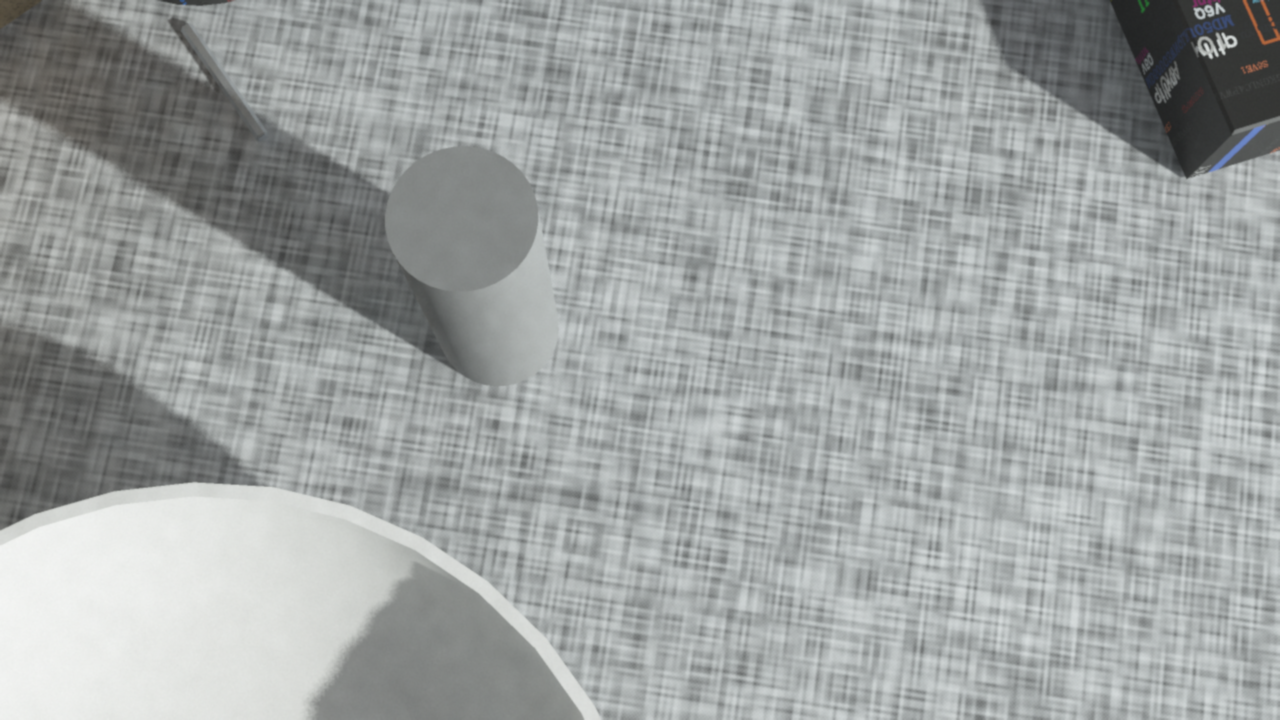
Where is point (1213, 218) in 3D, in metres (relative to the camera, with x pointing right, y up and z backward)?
(0.149, 0.037, -0.390)

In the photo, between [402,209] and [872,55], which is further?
[872,55]

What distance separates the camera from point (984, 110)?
397 mm

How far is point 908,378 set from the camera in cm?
38.0

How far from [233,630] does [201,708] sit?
21mm

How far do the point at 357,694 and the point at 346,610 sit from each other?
0.022 metres

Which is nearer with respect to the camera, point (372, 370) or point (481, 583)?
point (481, 583)

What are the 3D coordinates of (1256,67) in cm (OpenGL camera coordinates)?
(15.0, 7.1, -36.5)

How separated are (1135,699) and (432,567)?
17.3 centimetres

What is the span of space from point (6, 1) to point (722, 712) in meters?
0.261

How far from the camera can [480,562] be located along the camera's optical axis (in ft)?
1.209

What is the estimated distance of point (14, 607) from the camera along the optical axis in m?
0.334

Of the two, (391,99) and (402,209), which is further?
(391,99)

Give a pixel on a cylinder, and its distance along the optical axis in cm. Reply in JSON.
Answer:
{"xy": [476, 262], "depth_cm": 29.6}

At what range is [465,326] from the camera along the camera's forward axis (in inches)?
12.66

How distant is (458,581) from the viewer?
315mm

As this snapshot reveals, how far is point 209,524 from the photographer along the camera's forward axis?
33.1cm

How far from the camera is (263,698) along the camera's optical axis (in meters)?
0.355
